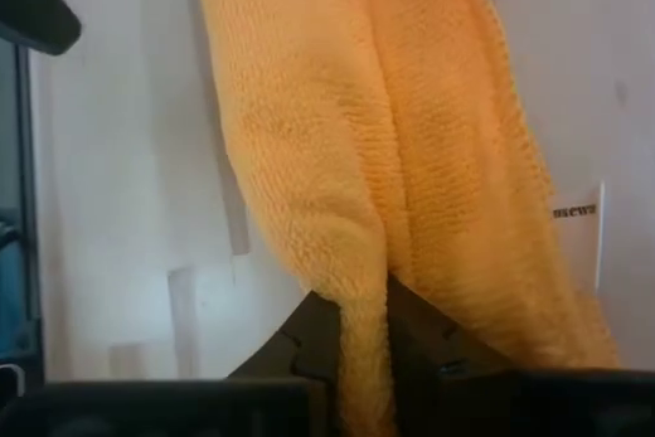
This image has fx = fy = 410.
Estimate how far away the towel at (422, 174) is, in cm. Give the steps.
Physical size ≈ 6.6 cm
Endpoints: (263, 231), (530, 137)
Size in pixels = sqrt((530 - 263)^2 + (231 - 137)^2) = 283 px
Depth = focal length * physical size / size in pixels = 410 * 6.6 / 283 = 9.6 cm
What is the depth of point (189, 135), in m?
0.124
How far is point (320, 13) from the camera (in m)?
0.100
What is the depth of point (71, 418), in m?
0.036
